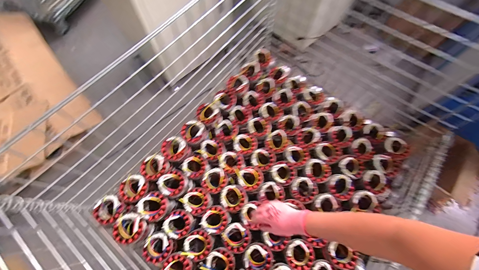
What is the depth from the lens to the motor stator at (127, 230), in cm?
64.7
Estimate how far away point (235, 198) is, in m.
0.69
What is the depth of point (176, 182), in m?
0.66
